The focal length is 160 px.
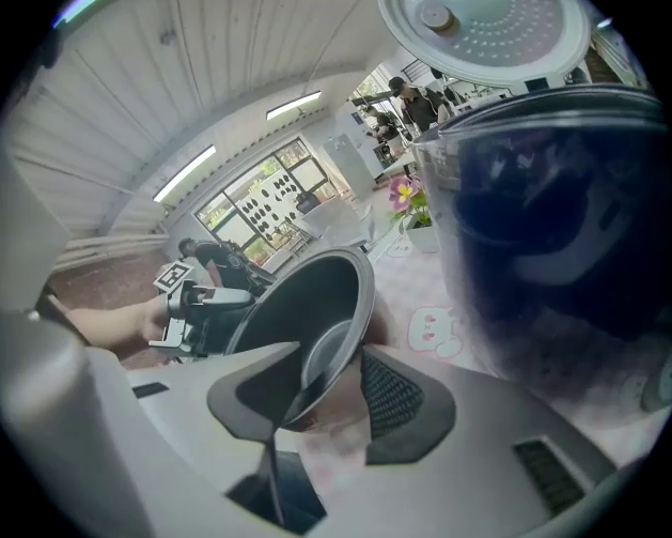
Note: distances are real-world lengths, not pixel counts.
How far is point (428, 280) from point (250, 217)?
4502 millimetres

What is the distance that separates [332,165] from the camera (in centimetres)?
389.3

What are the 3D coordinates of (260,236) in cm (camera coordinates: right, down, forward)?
(-198.9, -83.9, 396.0)

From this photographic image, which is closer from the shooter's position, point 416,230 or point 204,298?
point 204,298

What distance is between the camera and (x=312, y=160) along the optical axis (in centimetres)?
400.5

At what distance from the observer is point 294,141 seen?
367.0cm

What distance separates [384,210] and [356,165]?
2186 millimetres

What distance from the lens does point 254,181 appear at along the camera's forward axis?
361.7 cm

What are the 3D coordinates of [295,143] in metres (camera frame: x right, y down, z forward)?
(-1.112, -3.447, 3.711)

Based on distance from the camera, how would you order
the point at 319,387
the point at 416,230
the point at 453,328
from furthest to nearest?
the point at 416,230 > the point at 453,328 > the point at 319,387

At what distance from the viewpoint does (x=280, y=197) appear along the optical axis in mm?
3978

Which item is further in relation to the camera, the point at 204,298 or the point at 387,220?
the point at 387,220

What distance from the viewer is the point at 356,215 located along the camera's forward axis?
4.531ft

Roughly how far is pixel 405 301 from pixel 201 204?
4.676m

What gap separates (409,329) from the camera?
22.2 cm

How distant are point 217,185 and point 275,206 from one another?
1569 millimetres

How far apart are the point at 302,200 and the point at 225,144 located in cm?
201.4

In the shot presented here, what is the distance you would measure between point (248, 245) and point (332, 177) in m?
3.009

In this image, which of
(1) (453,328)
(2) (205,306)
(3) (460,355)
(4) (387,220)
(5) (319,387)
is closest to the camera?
(5) (319,387)

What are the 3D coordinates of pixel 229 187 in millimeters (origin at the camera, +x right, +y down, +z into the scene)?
(-2709, -2058, 3389)

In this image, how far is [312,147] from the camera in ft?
12.035

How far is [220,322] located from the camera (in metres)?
0.221
